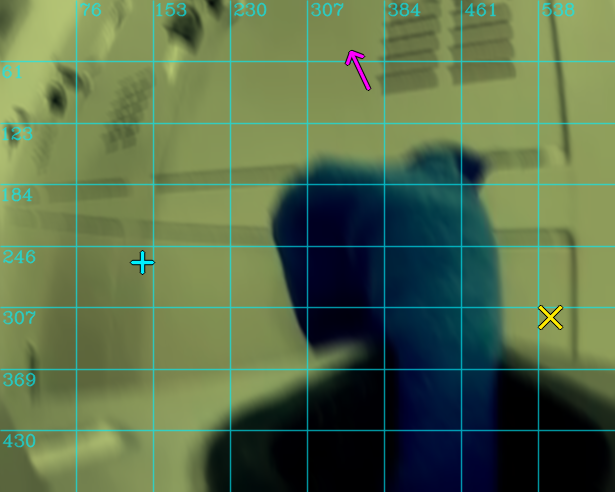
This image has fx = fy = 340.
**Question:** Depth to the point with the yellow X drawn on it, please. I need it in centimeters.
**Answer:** Approximately 9.9 cm.

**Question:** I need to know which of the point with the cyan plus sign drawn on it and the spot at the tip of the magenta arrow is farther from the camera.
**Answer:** The point with the cyan plus sign drawn on it.

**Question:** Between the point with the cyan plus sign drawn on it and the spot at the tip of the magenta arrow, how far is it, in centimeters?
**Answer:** Approximately 19.6 cm.

